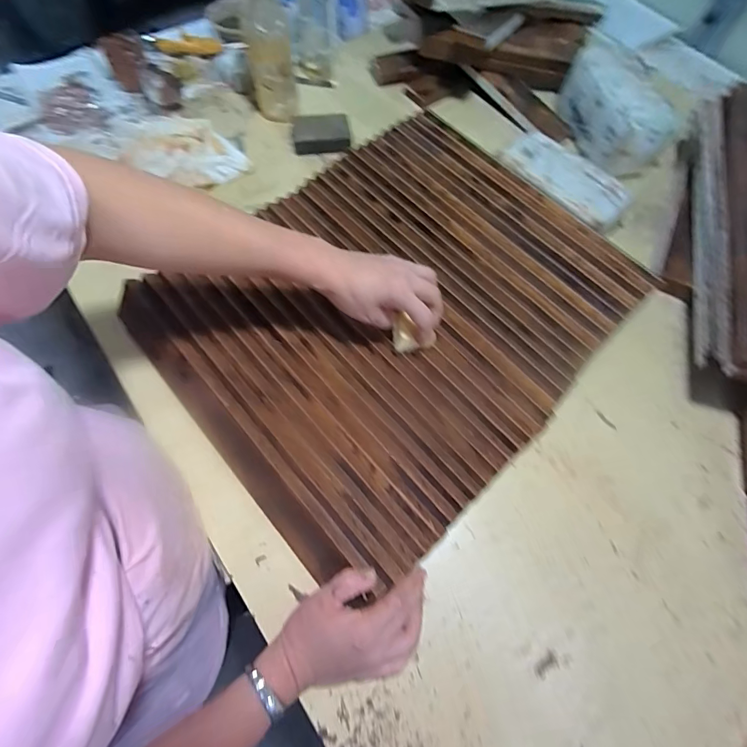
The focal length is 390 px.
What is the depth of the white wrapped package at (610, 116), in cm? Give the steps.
Opposite edges: (577, 54), (667, 144)
Physical span ≈ 22.3 cm
Span in pixels = √((667 − 577)² + (144 − 54)²) = 127 px
Depth = focal length × physical span ÷ span in pixels = 390 × 22.3 ÷ 127 = 68.5 cm
